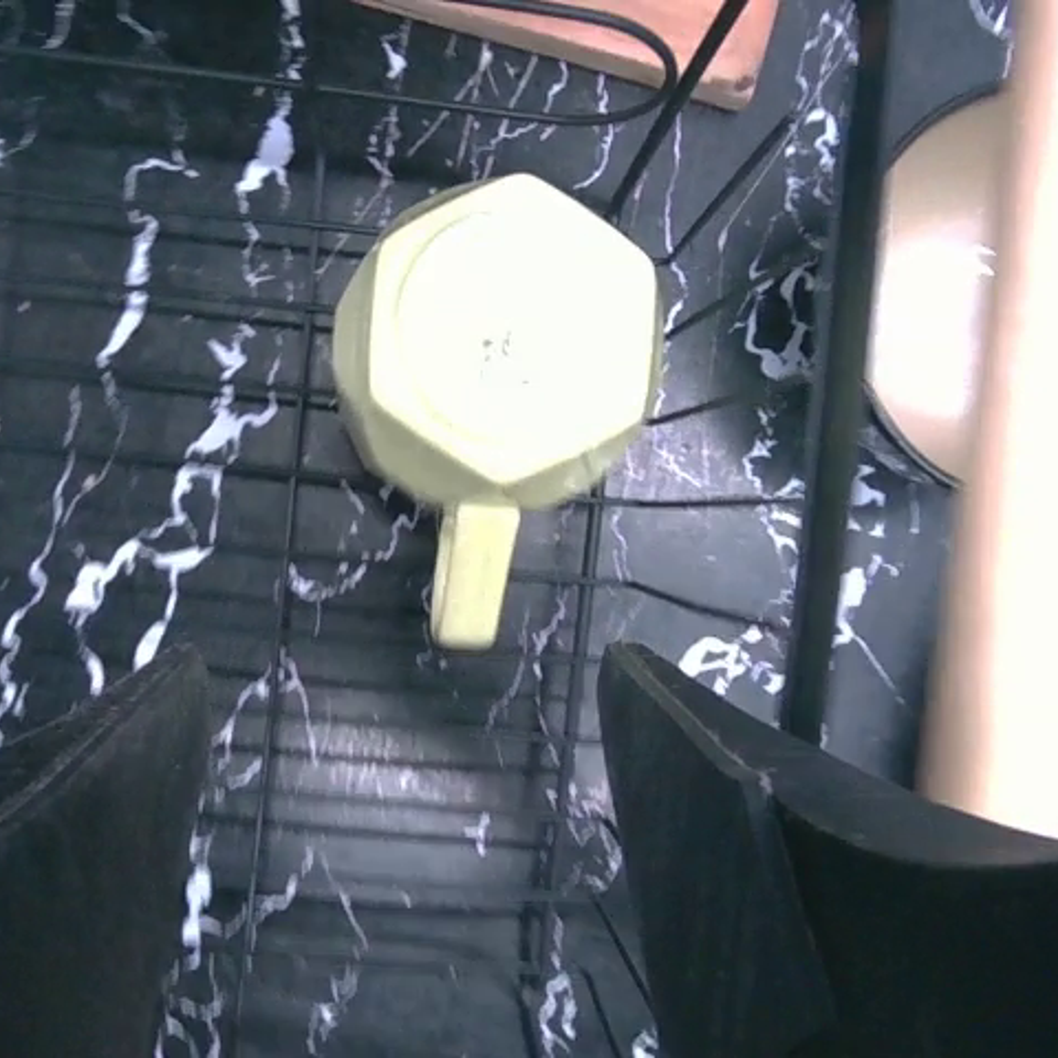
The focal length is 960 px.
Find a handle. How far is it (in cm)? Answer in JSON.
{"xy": [477, 538], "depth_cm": 23.0}
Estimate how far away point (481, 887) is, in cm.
33.8
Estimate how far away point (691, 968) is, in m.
0.102
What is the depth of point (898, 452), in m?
0.300
